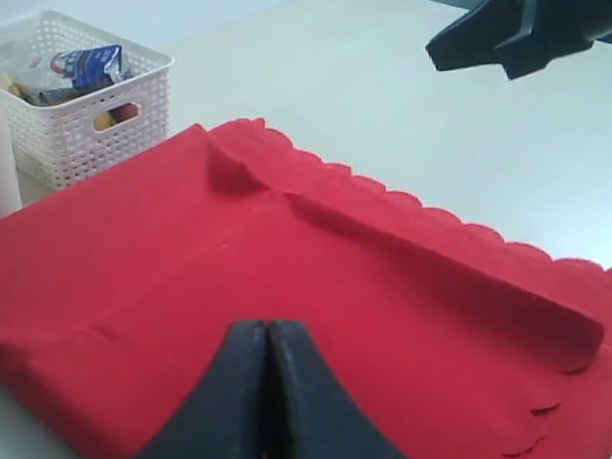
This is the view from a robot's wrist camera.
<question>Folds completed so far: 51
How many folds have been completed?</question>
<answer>51 folds</answer>
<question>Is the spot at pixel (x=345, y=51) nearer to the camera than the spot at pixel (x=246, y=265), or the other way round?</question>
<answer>the spot at pixel (x=246, y=265)</answer>
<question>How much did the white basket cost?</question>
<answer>Can't tell from the photo</answer>
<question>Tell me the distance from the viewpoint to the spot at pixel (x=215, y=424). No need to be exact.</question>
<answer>approximately 3 inches</answer>
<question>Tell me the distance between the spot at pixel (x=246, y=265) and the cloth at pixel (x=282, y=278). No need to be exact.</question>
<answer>approximately 1 inch</answer>
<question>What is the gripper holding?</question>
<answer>Nothing that can be seen</answer>
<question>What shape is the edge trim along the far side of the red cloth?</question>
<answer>Scalloped, wavy</answer>
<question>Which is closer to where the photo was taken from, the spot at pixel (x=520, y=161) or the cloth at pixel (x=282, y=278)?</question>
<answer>the cloth at pixel (x=282, y=278)</answer>
